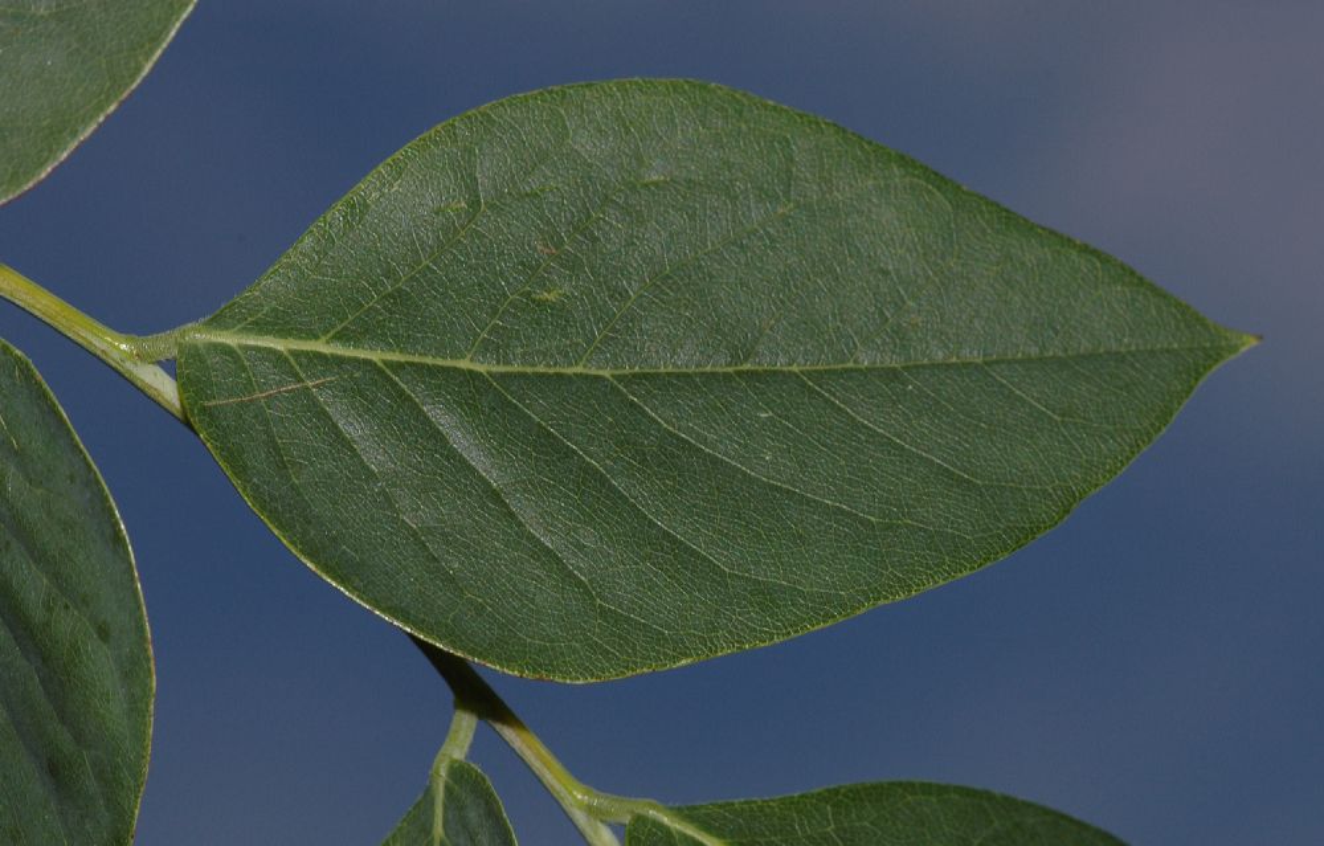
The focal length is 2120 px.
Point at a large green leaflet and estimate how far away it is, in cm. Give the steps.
Location: (670, 383)
Opposite edges: (186, 399), (1242, 343)
Span in the image = sqrt((1242 - 186)**2 + (399 - 343)**2) = 1057 px
Physical span ~ 6.4 cm
Distance = focal length * physical span / span in the image = 2120 * 6.4 / 1057 = 12.8 cm
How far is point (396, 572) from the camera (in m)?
0.128
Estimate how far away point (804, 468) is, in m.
0.128
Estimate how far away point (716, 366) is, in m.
0.129
